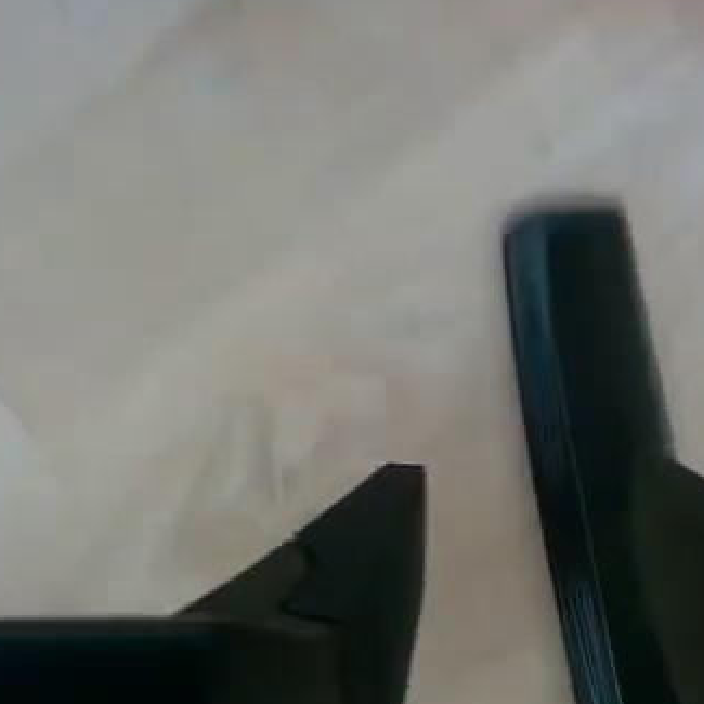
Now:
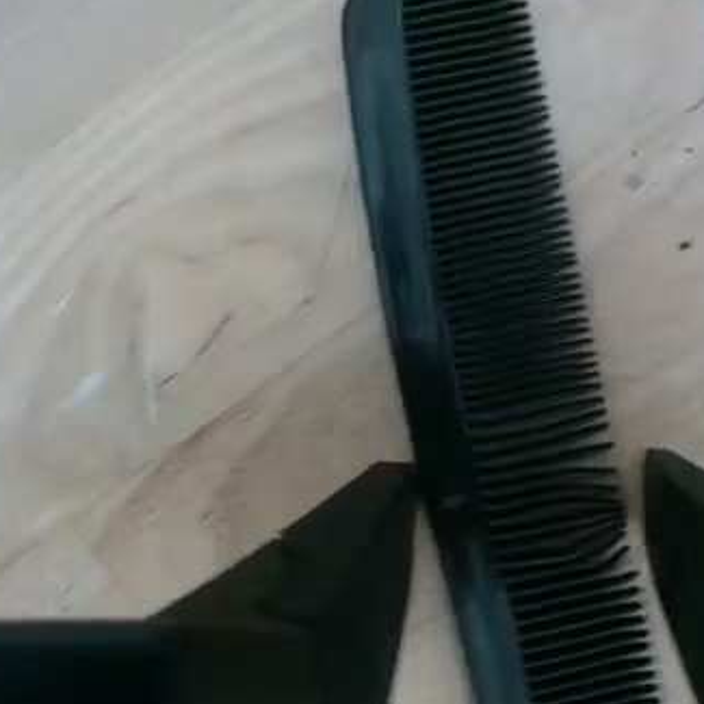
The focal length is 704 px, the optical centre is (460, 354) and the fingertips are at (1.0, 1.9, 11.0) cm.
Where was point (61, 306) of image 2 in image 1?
[218, 426]
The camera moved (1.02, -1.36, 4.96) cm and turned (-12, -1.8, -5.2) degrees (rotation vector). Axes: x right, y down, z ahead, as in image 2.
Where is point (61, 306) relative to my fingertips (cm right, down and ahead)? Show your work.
In image 1: (218, 426)
Lens distortion: small
With the camera's turn undone = (218, 426) rotated by (12, 1.8, 5.2) degrees = (243, 257)
Shift in x = 243 − 61 = 182 px
Pixels from centre = 243 − 460 = -217 px
Depth = (focal length × move right − pixels from centre × move ahead) / shift = (704 × 1.02 − (-217) × 4.96) / 182 = (718.08 − (-1076.32)) / 182 = 1794.4 / 182 = 9.9 cm
Right of the camera = (x − centre x) × depth / focal length = (61 − 460) × 9.9 / 704 = -5.6 cm
Down from the camera = (y − centre y) × depth / focal length = (306 − 354) × 9.9 / 704 = -0.7 cm
From the fingertips = (right, down, depth) − fingertips = (-5.6, -0.7, 9.9) − (1.0, 1.9, 11.0) = (-6.6, -2.6, -1.1) cm
Between the fingers? no
